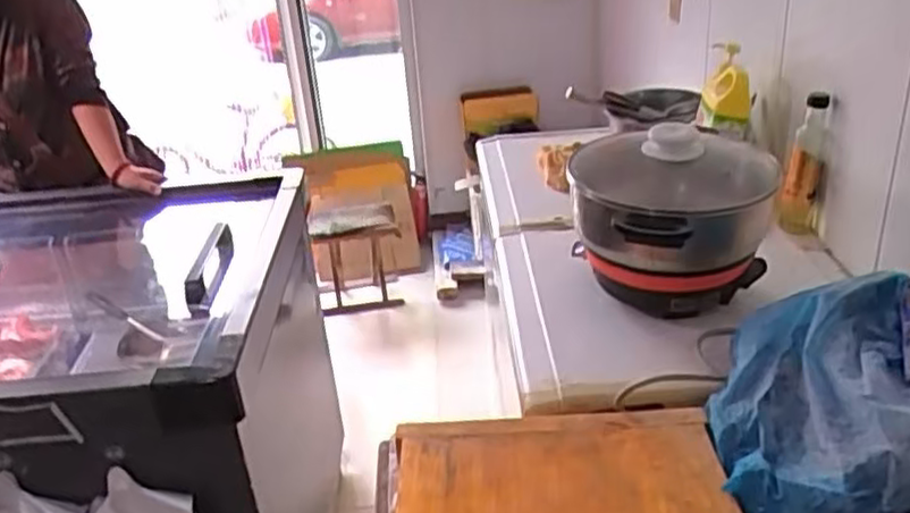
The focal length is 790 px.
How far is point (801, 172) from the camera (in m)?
1.275
